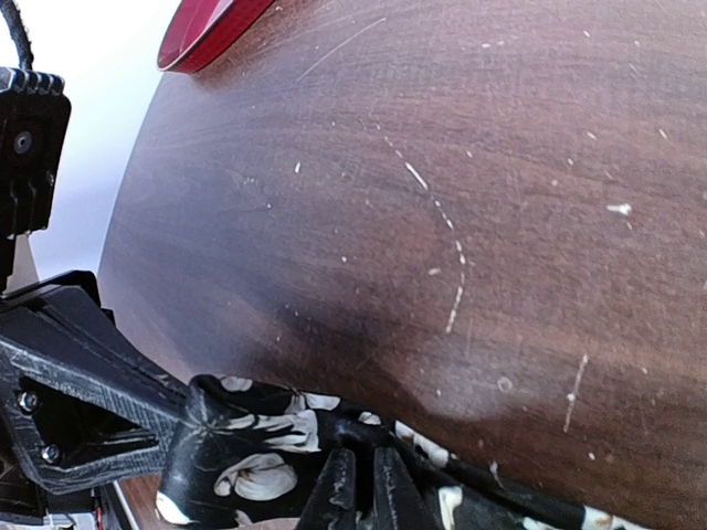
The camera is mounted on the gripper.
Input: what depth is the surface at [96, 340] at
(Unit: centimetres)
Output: 9.4 cm
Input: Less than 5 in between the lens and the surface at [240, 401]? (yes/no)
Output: yes
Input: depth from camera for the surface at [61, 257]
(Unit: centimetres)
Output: 37.7 cm
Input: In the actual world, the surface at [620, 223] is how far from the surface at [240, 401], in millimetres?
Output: 99 mm
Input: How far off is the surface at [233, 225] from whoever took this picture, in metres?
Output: 0.178 m
